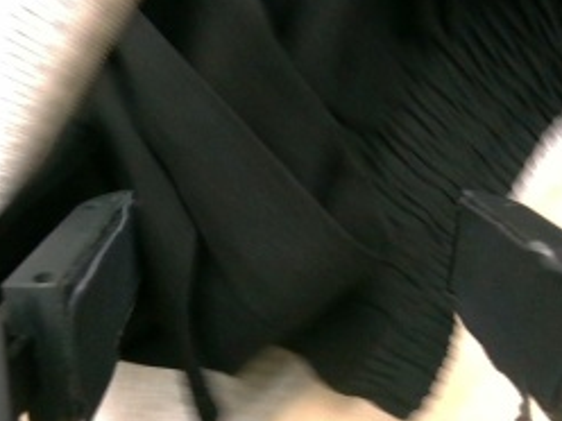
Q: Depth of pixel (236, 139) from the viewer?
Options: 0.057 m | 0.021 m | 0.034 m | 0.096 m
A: 0.096 m
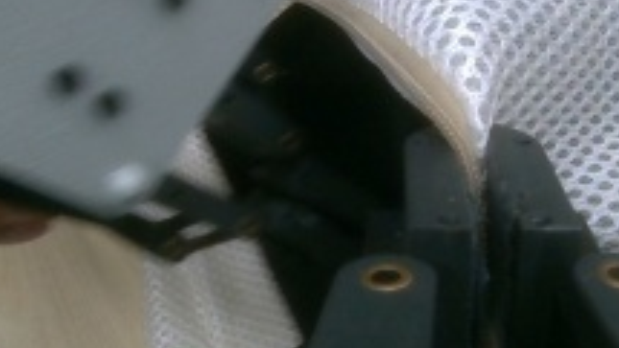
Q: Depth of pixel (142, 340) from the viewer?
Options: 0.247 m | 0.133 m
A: 0.247 m
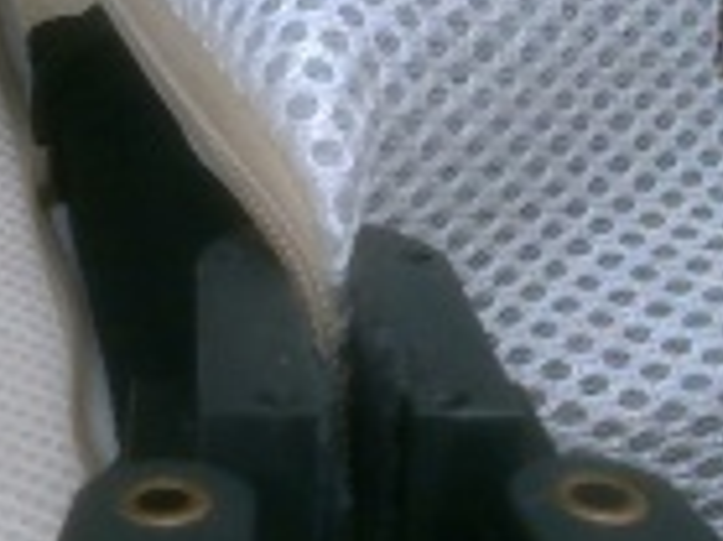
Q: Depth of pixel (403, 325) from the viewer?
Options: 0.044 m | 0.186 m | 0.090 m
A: 0.090 m
